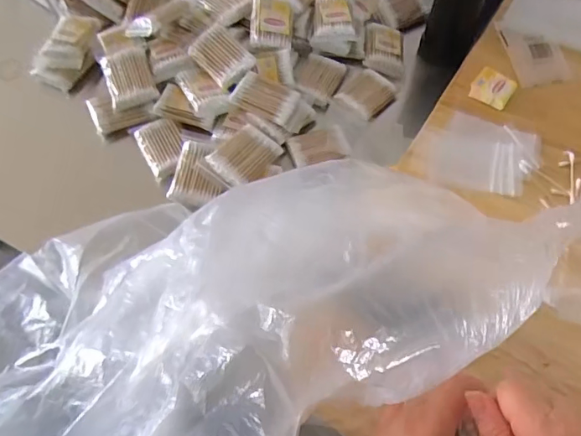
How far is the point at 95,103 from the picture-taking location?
2.177ft

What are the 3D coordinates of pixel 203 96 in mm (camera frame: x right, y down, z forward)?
(-111, -155, 645)

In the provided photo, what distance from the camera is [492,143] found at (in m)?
0.56

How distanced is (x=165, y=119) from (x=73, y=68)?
0.15 m

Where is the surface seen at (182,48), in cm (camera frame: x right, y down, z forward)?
(-14.6, -23.0, 68.4)

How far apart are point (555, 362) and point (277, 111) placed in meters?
0.41

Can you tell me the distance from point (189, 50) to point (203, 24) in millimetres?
47

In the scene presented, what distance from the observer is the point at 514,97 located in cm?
59.7

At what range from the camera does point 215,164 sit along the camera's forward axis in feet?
1.95

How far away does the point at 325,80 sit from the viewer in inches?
26.58

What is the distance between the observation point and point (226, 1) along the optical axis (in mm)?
695

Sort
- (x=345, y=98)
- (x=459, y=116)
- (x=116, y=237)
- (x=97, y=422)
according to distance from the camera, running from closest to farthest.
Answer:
1. (x=97, y=422)
2. (x=116, y=237)
3. (x=459, y=116)
4. (x=345, y=98)

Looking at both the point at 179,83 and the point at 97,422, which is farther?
the point at 179,83

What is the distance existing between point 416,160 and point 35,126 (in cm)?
77.7

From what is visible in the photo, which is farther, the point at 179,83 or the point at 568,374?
the point at 179,83

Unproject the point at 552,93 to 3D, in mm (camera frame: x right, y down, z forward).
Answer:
(330, -157, 602)

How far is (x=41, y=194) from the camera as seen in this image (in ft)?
3.38

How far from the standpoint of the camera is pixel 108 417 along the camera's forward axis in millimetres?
198

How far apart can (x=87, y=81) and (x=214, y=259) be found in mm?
561

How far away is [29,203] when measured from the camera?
993mm

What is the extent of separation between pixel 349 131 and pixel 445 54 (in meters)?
0.18

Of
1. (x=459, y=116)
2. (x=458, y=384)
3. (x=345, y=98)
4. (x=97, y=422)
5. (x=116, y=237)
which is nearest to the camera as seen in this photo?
(x=97, y=422)

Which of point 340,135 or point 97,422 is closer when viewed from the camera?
point 97,422
